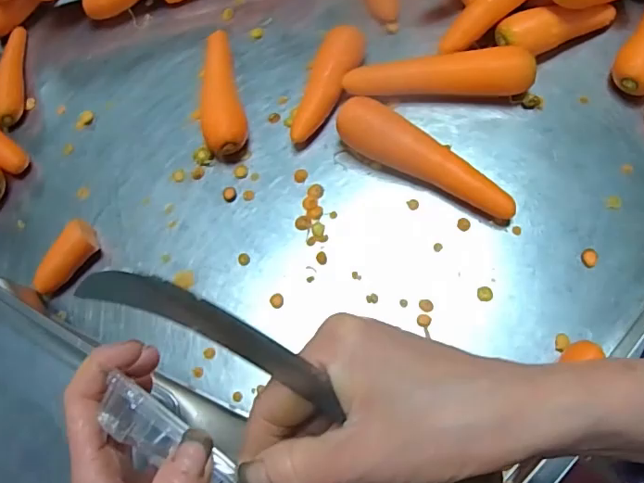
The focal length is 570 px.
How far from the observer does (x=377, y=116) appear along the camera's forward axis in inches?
19.52

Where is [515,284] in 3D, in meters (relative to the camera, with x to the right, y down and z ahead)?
(0.169, 0.035, 0.482)

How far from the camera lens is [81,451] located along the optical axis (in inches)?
8.59

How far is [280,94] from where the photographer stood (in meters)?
0.556

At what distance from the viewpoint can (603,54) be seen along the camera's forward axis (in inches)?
22.18

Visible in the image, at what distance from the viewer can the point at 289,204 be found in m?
0.519

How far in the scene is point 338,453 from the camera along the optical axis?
182 mm

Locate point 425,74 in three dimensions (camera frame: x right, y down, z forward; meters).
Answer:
(0.092, -0.159, 0.517)

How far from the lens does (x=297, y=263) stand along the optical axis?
50.1cm

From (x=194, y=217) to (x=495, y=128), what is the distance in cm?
29.7

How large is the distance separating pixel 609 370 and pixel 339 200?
0.354 m

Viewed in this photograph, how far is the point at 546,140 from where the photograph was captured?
0.528m

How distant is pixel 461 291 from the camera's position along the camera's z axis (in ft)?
1.590

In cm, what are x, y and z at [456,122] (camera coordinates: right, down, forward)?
(12.6, -11.8, 53.7)
